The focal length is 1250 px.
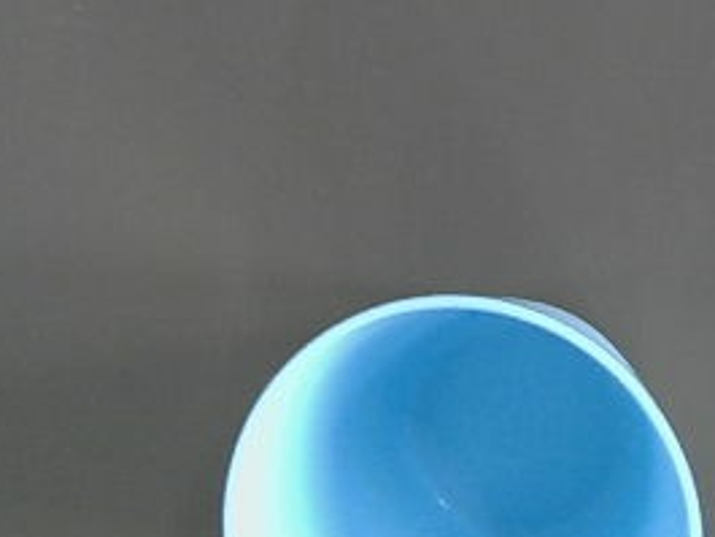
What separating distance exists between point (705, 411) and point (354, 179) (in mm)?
95

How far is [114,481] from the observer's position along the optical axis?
12.30 inches

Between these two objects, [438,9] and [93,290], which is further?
[93,290]

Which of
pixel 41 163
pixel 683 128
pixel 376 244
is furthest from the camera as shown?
pixel 41 163

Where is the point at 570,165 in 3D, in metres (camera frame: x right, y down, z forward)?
(0.048, -0.023, 0.277)

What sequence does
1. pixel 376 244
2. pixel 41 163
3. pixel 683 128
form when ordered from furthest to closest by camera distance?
pixel 41 163 → pixel 376 244 → pixel 683 128

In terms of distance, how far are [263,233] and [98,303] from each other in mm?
45

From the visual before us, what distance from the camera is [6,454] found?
12.58 inches

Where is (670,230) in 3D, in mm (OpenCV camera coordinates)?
(69, -8, 273)

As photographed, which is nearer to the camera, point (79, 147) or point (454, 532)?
point (454, 532)

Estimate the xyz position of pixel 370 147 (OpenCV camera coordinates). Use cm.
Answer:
(0.3, -2.8, 28.9)

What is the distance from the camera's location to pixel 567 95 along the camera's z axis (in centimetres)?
27.6

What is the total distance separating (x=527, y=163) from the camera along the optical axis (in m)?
0.28

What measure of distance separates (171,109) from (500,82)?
80mm

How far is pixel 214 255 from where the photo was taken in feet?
0.99

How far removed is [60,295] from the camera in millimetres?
313

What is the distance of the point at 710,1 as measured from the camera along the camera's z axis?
0.27m

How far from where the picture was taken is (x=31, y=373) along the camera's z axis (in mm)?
316

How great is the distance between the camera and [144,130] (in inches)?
11.95

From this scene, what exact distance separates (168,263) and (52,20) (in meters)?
0.07

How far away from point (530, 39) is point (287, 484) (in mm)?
113
